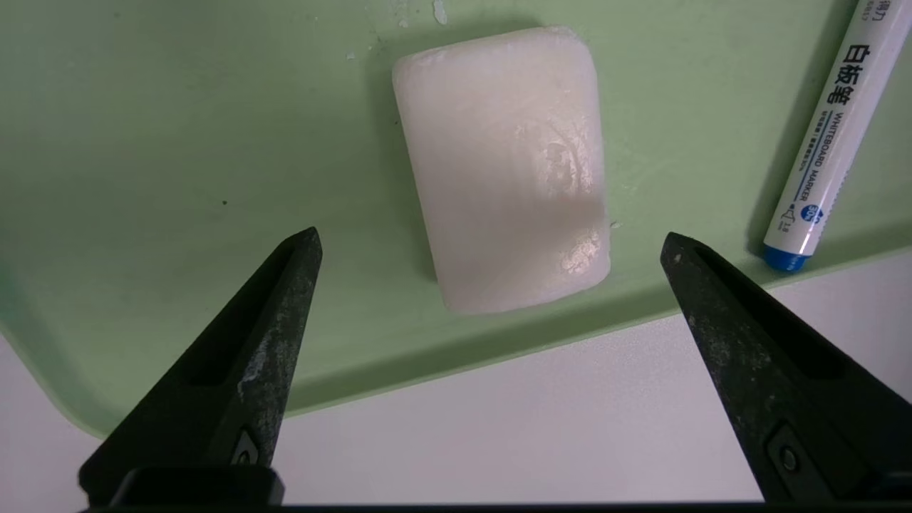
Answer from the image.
Let me know whether the soap near <499, 91> exceeds 0.023 m in width. Answer yes or no. Yes.
Distance between the green tray near <201, 134> and the soap near <499, 91> please
[m] Tell me briefly. Best guess: 0.102 m.
Roughly how long would you say the soap near <499, 91> is? [m] Tell me briefly. Around 0.084 m long.
Out of the soap near <499, 91> and the blue-capped whiteboard marker near <841, 95>, which is closer in? Tell me briefly. That's the soap.
